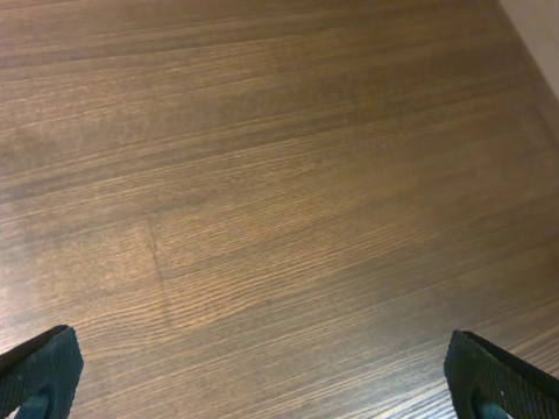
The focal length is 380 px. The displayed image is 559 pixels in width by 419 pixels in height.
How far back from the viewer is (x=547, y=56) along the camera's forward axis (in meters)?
0.47

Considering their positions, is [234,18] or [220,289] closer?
[220,289]

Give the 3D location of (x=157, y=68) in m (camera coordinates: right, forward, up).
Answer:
(-0.120, 0.367, 0.140)

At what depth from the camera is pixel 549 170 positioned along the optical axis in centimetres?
43.1

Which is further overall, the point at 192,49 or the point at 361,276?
the point at 192,49

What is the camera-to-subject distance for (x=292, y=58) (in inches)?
15.82

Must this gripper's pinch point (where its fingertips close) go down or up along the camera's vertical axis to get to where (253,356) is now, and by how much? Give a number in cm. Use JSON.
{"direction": "down", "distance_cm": 8.8}

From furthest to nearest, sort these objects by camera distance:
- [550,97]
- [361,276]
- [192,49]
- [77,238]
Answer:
[550,97] > [192,49] > [361,276] > [77,238]

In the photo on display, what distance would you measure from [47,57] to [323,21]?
0.29 metres

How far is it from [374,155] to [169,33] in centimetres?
24.4

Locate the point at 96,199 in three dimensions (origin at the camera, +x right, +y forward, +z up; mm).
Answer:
(-159, 320, 9)

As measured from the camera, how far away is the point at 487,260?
0.38m

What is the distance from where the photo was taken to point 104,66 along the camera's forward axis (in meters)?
0.35

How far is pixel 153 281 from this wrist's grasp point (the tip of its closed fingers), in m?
0.24

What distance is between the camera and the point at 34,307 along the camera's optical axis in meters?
0.29

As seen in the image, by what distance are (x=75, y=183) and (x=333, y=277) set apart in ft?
0.80

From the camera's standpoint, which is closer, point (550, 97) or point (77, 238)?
point (77, 238)

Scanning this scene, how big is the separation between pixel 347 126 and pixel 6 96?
324 millimetres

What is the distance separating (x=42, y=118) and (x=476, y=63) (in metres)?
0.47

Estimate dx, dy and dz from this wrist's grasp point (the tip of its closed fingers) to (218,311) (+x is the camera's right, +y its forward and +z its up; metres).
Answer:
(-0.047, 0.221, -0.051)

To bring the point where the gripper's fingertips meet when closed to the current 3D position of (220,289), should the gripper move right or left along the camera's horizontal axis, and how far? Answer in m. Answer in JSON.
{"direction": "left", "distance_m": 0.046}

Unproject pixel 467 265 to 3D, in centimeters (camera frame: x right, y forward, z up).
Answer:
(18.4, 37.7, -5.5)

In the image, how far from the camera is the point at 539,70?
0.47 metres

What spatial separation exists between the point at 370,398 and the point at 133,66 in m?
0.38

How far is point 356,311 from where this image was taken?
0.34 m

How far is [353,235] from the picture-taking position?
0.36m

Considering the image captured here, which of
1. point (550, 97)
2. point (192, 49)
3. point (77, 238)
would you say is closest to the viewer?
point (77, 238)
